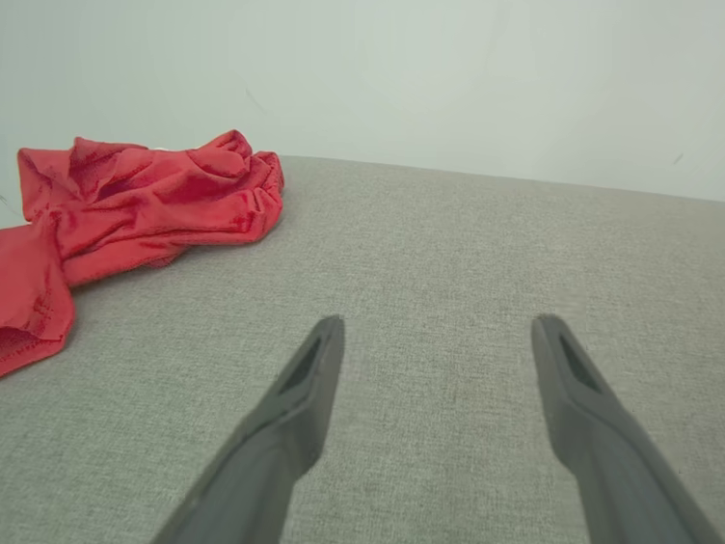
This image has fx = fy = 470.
Q: Give me the depth of the white wall at (489, 45). Roughly is fine.
A: 59 centimetres
Q: which is deeper the point at (443, 93) or the point at (471, 543)
A: the point at (443, 93)
Q: At what distance from the camera does the point at (318, 308) appear? Roughly is fine.
A: 29 centimetres
Q: Depth-wise, which is further back, the point at (72, 270) or the point at (239, 514)?
A: the point at (72, 270)
Q: Can you tell how far the point at (466, 389) is from the camera? Roughly is fine.
A: 23 centimetres
Q: Can you measure the point at (72, 270) to the white wall at (489, 45)? Roughly is fine.
A: 52 centimetres
Q: Kindly provide the distance between the point at (466, 389) and the point at (632, 177). Roughly is fine.
A: 55 centimetres
Q: Distance of the point at (632, 177) from camera < 100 centimetres?
A: yep
